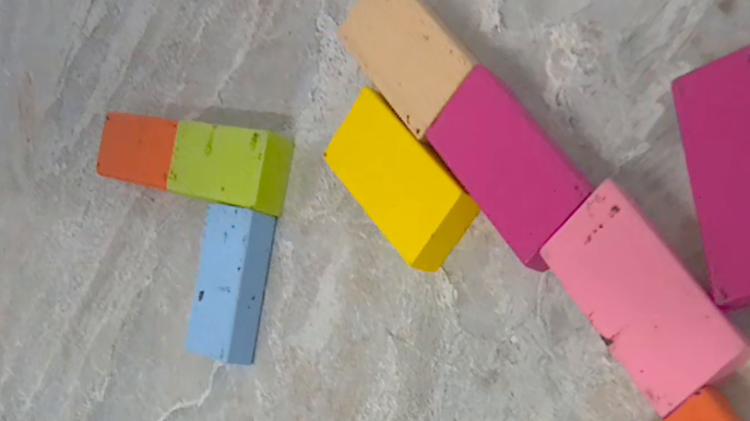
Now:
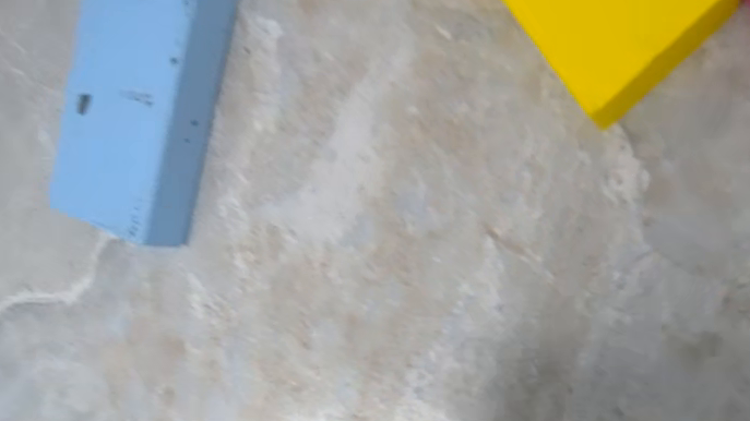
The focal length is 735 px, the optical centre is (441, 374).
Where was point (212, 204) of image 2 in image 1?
[265, 339]
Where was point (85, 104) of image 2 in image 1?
[201, 295]
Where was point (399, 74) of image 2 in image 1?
[344, 259]
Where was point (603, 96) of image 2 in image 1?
[414, 254]
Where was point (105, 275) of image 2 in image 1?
[216, 386]
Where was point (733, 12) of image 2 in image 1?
[476, 208]
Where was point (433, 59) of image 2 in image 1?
[359, 249]
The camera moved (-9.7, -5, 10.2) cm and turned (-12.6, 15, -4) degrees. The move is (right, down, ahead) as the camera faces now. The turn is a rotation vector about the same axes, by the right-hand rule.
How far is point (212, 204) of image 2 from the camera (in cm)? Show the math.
In image 1: (265, 339)
Lens distortion: small, but non-square pixels can throw off triangulation
Estimated depth ≈ 17.2 cm
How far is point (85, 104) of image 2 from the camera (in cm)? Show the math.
In image 1: (201, 295)
Lens distortion: small, but non-square pixels can throw off triangulation
Estimated depth ≈ 16.2 cm
